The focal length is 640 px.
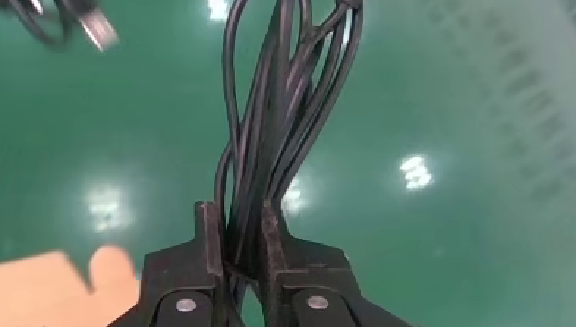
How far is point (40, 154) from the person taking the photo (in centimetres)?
71.0

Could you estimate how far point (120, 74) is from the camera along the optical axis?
0.871 m

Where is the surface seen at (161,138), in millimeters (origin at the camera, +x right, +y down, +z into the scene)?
(-173, -34, 865)

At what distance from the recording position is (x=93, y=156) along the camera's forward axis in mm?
763

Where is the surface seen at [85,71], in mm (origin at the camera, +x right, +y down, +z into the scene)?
(-266, -122, 825)

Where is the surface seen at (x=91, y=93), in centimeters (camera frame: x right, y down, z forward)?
(-25.5, -9.2, 81.4)

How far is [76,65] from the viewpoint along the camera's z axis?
0.820 meters

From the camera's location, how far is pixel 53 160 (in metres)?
0.719

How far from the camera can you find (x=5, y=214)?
0.640 metres

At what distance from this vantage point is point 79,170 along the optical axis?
741 millimetres

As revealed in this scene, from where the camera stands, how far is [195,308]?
11.0 cm

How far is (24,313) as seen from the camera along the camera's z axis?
532mm
